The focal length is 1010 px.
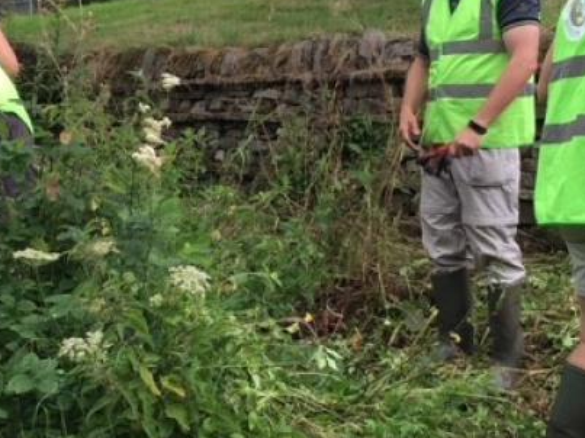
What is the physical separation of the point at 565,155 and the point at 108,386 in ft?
4.73

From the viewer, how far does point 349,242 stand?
5.16 meters

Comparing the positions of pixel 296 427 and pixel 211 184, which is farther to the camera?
pixel 211 184

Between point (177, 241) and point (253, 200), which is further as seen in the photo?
point (253, 200)

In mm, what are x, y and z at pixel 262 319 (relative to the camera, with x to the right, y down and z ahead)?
(-127, 419, 4235)

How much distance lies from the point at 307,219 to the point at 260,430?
8.31 feet

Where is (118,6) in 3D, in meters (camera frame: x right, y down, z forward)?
(-2.56, -3.13, 14.82)

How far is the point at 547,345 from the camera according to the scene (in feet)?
15.1

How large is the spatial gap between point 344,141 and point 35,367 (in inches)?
149

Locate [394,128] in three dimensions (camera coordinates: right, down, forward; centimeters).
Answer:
(60, -53, 595)

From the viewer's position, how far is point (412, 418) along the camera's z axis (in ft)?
12.0

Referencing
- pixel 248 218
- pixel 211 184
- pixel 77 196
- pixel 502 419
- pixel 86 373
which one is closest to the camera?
pixel 86 373

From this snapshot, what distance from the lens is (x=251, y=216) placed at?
5373 millimetres

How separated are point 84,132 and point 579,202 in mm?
1597

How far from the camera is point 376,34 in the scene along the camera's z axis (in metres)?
6.68

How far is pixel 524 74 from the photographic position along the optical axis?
13.0 ft

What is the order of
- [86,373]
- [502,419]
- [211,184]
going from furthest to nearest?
[211,184]
[502,419]
[86,373]

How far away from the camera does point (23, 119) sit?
12.8ft

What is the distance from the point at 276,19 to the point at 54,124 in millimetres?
5332

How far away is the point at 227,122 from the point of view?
715cm

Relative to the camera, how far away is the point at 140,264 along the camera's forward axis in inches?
110

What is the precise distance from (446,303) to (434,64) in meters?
1.04

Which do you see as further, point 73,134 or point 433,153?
point 433,153
